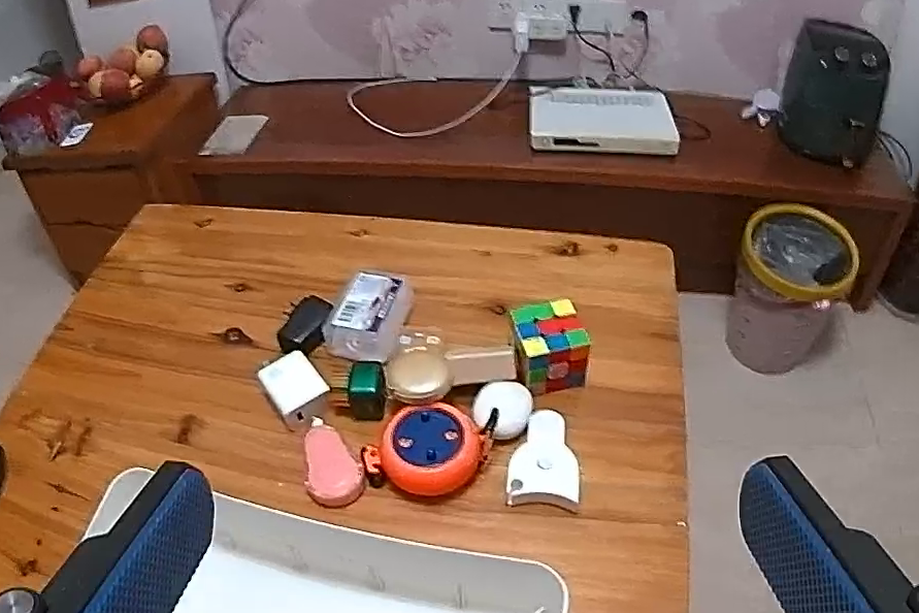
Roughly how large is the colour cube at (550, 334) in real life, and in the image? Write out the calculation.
True size ≈ 7.2 cm
Edges: (545, 302), (559, 389)
Apparent size = √((559 − 545)² + (389 − 302)²) = 88 px
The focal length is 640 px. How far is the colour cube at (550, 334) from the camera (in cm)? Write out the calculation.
Depth = focal length × true size ÷ apparent size = 640 × 7.2 ÷ 88 = 52.4 cm
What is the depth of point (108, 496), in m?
0.360
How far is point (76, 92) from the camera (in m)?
1.291
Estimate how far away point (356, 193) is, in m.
1.388
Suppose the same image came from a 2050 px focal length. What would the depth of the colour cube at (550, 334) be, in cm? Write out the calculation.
Depth = focal length × true size ÷ apparent size = 2050 × 7.2 ÷ 88 = 167.7 cm
